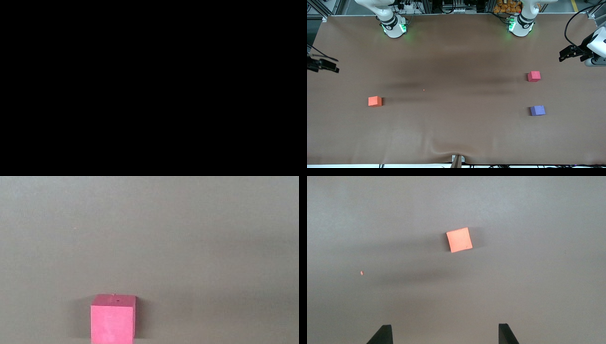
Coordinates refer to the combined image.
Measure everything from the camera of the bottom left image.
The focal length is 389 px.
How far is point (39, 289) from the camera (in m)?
0.602
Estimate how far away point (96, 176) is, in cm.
56.4
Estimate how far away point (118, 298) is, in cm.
58.2
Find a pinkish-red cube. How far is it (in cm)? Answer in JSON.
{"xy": [113, 319], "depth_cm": 54.8}
